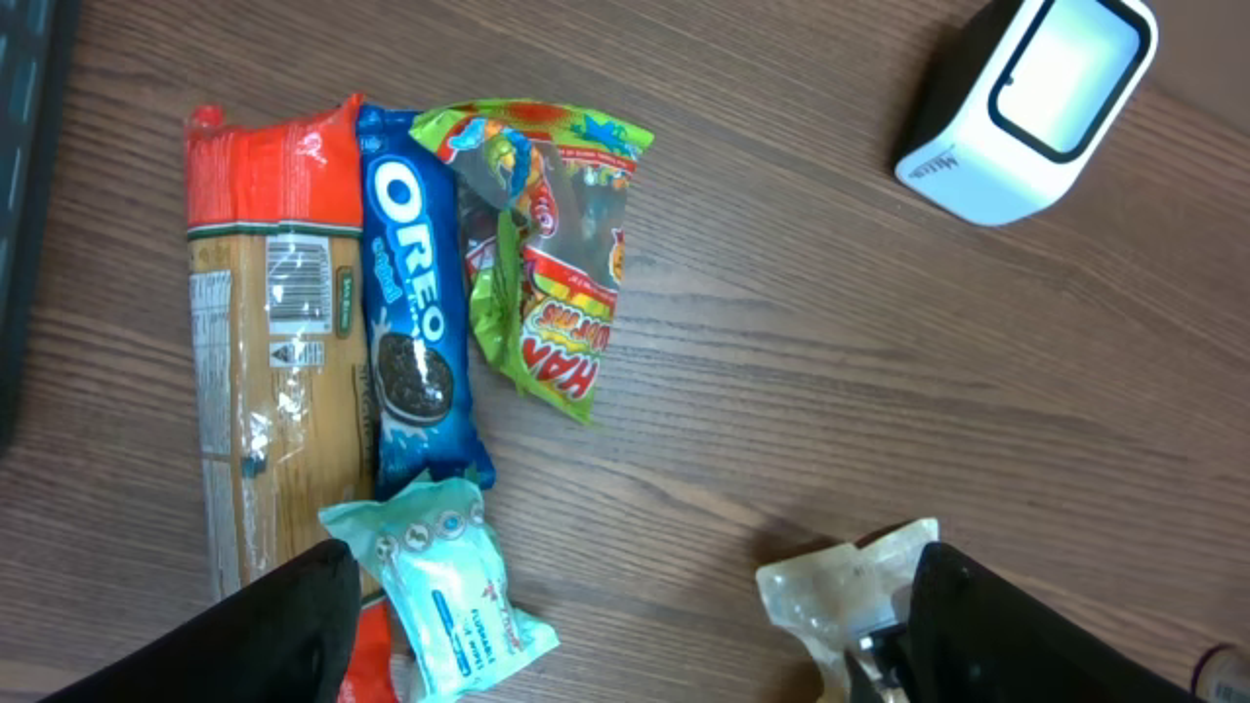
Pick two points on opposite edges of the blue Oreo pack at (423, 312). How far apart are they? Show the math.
Physical size ~ 18.0 cm
Edge pixels: (409, 113), (435, 479)
Apparent size = sqrt((435 - 409)**2 + (479 - 113)**2) = 367 px
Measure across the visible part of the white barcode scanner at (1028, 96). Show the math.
Physical size ~ 10.1 cm
Edge pixels: (953, 47), (1099, 142)
Apparent size = sqrt((1099 - 953)**2 + (142 - 47)**2) = 174 px
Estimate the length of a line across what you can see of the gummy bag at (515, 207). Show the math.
Physical size ~ 12.6 cm
Edge pixels: (485, 354), (538, 103)
Apparent size = sqrt((538 - 485)**2 + (354 - 103)**2) = 257 px
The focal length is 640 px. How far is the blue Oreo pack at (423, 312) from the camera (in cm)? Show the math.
Distance from the camera = focal length * physical size / apparent size = 640 * 18.0 / 367 = 31.4 cm
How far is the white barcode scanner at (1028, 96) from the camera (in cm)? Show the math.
Distance from the camera = focal length * physical size / apparent size = 640 * 10.1 / 174 = 37.1 cm
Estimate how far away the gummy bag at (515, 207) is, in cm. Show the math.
Distance from the camera = focal length * physical size / apparent size = 640 * 12.6 / 257 = 31.4 cm
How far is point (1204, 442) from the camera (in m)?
0.48
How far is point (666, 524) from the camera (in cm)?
37.5
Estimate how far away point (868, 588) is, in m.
0.37
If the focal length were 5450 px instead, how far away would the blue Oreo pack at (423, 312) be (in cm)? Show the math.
Distance from the camera = focal length * physical size / apparent size = 5450 * 18.0 / 367 = 267.3 cm
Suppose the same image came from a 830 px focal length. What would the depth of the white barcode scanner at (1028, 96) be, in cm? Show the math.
Distance from the camera = focal length * physical size / apparent size = 830 * 10.1 / 174 = 48.2 cm
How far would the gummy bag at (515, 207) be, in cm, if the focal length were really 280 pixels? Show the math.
Distance from the camera = focal length * physical size / apparent size = 280 * 12.6 / 257 = 13.7 cm
